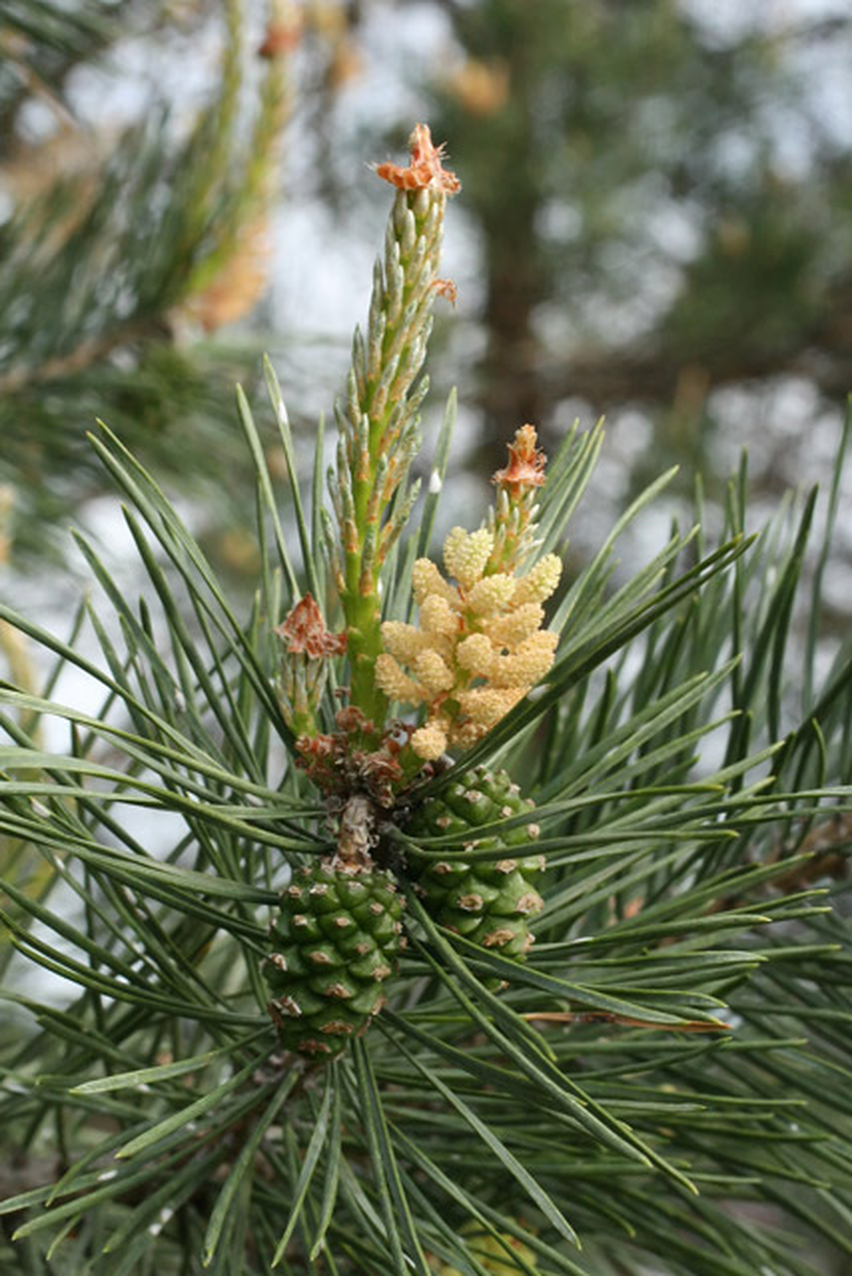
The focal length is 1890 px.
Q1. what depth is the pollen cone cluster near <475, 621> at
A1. 29.4 centimetres

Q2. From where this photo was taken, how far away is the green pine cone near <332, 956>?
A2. 29.1 centimetres

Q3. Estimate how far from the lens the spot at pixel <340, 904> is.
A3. 29.0 centimetres

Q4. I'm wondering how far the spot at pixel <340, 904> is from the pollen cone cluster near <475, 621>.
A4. 4.8 centimetres

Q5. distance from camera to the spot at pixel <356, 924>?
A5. 29.1 centimetres

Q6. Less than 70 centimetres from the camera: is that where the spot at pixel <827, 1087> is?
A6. Yep

